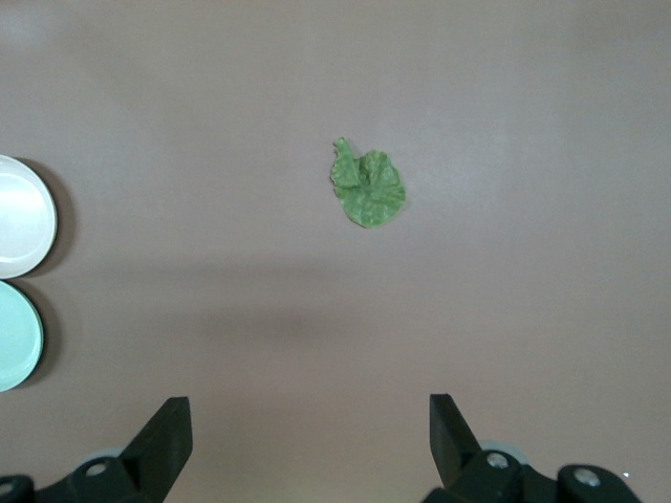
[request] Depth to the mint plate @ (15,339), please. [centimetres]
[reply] 66.4 centimetres
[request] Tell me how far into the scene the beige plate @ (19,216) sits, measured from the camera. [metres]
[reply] 0.649 metres
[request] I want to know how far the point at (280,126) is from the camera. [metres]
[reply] 0.625 metres
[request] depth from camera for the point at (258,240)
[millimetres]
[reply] 645 millimetres
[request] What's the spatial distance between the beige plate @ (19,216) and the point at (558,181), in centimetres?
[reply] 85.2 centimetres
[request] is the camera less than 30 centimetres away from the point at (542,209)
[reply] no
